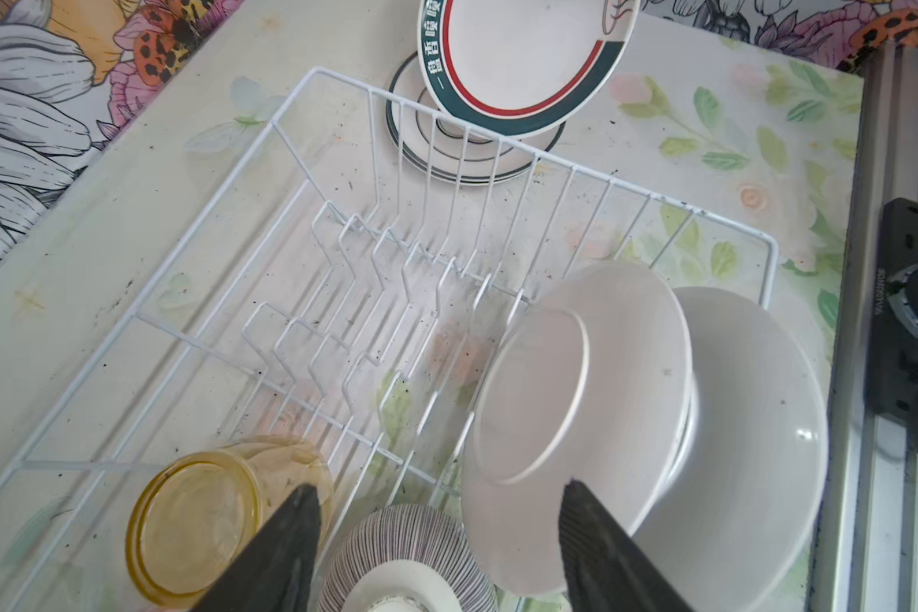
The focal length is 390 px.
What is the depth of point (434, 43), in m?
0.33
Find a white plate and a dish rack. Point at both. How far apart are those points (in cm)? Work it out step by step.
White plate: pixel (519, 42), depth ≈ 32.5 cm
Dish rack: pixel (322, 314), depth ≈ 34.1 cm
Difference across the image ≈ 27.2 cm
Depth difference = 34.1 - 32.5 = 1.6 cm
Straight-line distance = sqrt(difference across the image^2 + depth difference^2) = sqrt(27.2^2 + 1.6^2) = 27.2 cm
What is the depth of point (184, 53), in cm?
47.9
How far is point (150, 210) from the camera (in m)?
0.38
